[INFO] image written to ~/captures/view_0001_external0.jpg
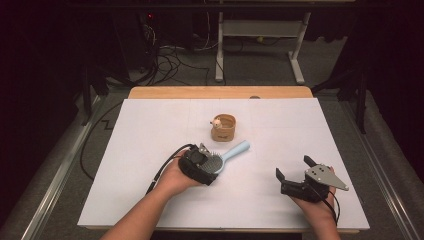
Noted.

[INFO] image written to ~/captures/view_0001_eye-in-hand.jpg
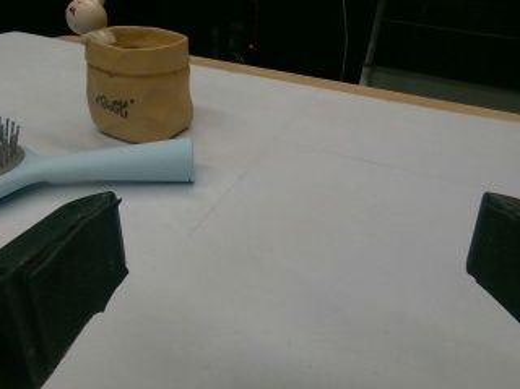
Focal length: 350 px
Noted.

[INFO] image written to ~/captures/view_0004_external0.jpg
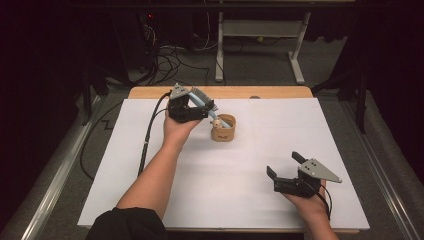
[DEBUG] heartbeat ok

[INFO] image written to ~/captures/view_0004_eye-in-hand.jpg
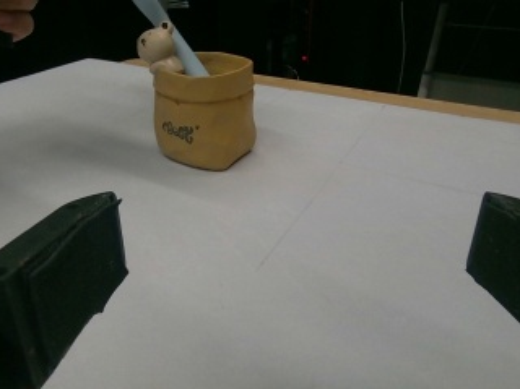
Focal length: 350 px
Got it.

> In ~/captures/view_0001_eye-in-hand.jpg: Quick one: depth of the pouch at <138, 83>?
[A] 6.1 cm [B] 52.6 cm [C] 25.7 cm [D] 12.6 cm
C
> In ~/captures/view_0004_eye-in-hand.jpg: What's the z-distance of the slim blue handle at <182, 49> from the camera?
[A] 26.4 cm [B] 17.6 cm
A
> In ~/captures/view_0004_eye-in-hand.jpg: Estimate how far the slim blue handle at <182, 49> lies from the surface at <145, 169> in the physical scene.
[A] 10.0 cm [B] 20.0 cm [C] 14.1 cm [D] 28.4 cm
A
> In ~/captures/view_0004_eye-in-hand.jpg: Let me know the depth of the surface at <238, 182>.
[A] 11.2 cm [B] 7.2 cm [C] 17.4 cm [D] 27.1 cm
D
